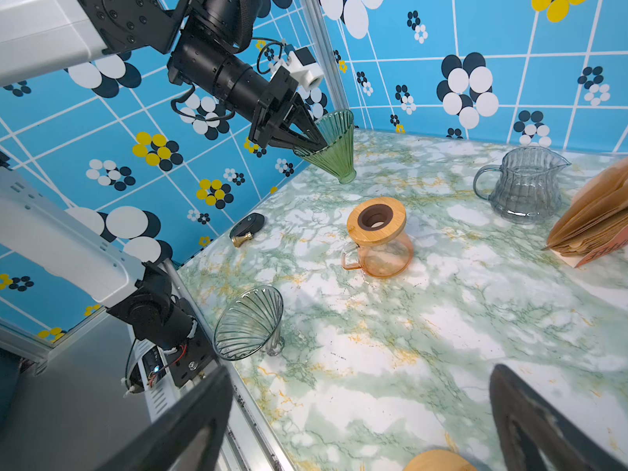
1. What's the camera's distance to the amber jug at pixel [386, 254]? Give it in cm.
~48.6 centimeters
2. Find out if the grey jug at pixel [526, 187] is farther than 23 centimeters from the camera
yes
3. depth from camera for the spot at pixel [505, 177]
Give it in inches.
~15.4 inches
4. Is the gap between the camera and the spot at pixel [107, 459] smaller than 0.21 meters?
no
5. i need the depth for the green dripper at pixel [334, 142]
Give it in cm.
~34.6 centimeters
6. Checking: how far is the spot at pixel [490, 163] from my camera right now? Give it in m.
~0.535 meters
